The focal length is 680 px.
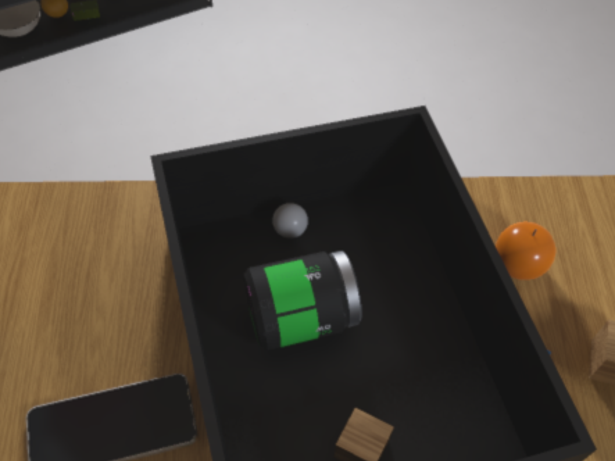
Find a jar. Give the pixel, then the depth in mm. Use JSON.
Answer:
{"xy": [301, 299], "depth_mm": 649}

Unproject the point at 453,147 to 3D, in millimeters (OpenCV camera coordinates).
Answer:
(386, -217, 1795)

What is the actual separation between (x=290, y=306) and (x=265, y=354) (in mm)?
83

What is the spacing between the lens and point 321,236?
0.790 m

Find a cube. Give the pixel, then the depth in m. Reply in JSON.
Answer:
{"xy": [363, 442], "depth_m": 0.607}

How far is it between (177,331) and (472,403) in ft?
1.044

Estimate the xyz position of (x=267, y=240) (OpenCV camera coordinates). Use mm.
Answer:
(-46, 12, 786)

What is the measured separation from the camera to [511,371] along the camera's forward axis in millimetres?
638

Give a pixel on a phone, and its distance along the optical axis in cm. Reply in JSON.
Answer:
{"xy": [110, 428], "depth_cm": 64.8}

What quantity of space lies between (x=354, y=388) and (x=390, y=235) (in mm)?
198

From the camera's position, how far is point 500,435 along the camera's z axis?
65.2 cm

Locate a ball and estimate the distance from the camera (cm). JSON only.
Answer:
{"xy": [290, 220], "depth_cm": 75.8}

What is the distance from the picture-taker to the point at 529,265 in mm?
720

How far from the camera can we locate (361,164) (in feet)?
2.589

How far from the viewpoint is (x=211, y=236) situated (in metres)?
0.788

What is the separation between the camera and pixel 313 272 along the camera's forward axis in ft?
2.166

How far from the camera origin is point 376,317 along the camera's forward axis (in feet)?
2.390
